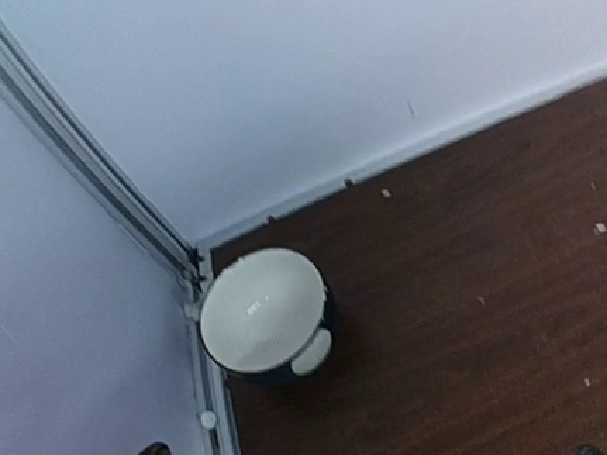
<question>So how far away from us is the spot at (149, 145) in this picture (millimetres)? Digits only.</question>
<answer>464</answer>
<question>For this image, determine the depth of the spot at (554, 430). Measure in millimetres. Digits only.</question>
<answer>279</answer>
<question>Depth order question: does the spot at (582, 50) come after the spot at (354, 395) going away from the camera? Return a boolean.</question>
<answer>True</answer>
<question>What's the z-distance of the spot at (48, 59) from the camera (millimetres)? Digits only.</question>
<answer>377</answer>
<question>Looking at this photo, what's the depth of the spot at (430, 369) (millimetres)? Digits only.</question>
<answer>348</answer>
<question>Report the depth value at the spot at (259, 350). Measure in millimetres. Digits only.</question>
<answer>378</answer>
